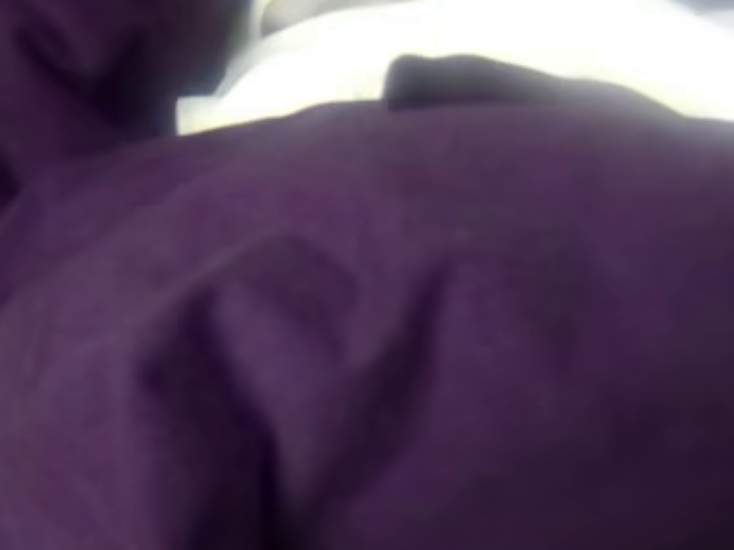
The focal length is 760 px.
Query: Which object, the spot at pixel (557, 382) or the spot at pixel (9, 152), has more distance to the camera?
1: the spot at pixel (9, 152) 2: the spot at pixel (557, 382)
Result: 1
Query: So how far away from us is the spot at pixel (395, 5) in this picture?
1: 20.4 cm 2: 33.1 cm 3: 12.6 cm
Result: 2
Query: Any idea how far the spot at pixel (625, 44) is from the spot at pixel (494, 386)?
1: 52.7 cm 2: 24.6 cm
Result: 2
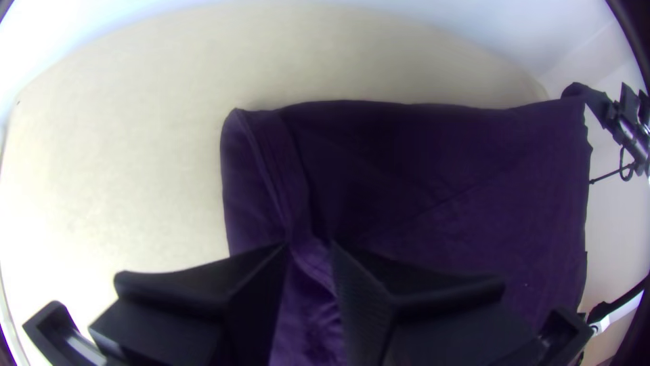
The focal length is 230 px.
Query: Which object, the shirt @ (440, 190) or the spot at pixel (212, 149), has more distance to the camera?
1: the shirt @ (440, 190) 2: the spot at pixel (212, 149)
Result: 1
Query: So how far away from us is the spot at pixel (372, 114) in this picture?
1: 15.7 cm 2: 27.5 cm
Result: 1
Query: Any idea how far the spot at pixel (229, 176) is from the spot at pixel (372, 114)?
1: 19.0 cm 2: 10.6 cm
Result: 2
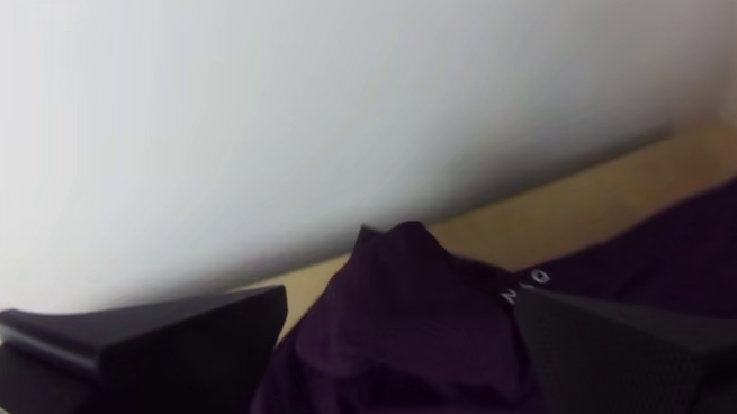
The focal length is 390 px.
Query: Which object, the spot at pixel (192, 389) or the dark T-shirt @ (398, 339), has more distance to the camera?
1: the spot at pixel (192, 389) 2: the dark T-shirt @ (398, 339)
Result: 2
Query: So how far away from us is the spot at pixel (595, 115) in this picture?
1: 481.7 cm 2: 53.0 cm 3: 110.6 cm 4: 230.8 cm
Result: 2
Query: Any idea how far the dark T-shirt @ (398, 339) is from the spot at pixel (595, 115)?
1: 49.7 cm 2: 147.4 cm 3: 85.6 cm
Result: 1
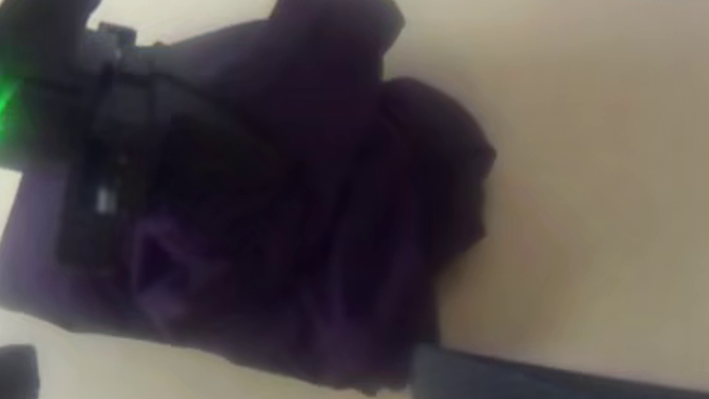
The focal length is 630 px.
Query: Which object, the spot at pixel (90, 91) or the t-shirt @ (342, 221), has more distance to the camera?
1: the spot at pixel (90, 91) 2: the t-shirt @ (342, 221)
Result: 2
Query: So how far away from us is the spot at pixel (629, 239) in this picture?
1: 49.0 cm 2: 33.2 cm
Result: 2
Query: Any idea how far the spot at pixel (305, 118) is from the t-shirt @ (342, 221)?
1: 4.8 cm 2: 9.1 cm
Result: 1
